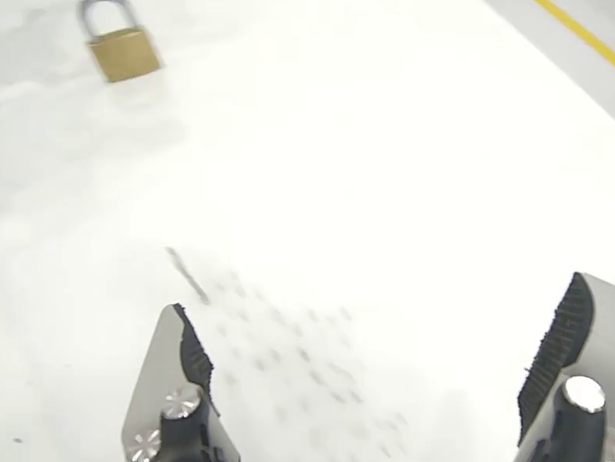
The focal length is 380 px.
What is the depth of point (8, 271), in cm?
21.3
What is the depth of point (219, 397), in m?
0.191
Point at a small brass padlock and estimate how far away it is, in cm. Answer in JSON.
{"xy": [124, 54], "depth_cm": 27.9}
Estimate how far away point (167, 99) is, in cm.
28.4
